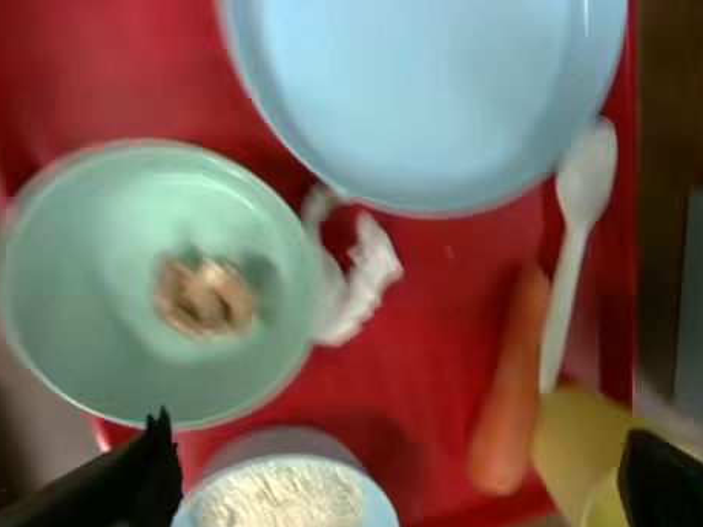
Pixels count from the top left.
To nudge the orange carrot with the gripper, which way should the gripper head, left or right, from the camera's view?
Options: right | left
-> right
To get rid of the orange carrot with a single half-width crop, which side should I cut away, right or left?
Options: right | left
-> right
